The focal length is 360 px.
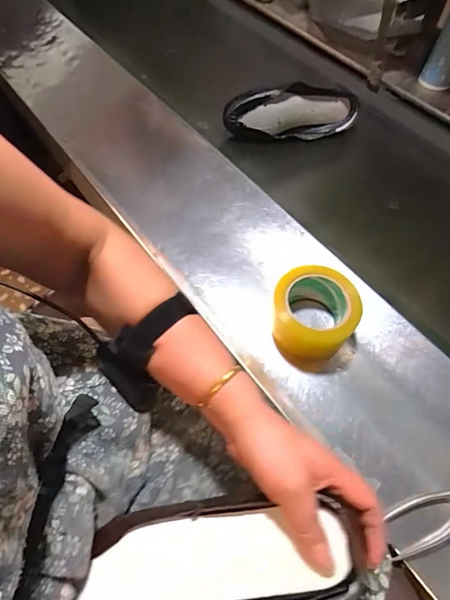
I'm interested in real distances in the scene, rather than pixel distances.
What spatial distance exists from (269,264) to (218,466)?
0.991 feet

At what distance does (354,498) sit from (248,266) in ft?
1.15

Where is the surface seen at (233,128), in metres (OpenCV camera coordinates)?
(0.017, -0.347, 0.735)

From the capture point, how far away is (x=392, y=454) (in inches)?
17.21

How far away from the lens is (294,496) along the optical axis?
26.1cm

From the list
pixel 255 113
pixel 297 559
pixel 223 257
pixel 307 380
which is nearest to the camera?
pixel 297 559

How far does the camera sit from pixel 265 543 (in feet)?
1.33

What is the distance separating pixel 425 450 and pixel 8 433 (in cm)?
44.3

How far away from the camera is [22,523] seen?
0.23 m

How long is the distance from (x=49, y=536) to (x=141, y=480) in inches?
3.48

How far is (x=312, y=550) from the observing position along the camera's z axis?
26.2 centimetres

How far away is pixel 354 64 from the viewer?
91.1cm

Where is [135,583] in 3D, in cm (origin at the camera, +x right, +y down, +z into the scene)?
(-9.9, 31.4, 40.3)

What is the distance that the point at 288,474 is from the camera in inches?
10.55

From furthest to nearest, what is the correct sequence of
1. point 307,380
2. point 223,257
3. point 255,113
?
point 255,113
point 223,257
point 307,380

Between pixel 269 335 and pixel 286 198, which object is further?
pixel 286 198

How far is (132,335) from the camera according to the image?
0.31 meters

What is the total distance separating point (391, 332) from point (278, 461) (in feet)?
1.01

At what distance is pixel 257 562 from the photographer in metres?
0.40

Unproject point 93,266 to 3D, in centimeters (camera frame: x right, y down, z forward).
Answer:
(-11.0, -2.8, 30.5)

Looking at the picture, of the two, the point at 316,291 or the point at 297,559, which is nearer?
the point at 297,559

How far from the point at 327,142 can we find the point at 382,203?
188 millimetres

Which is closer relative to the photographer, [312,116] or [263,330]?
[263,330]
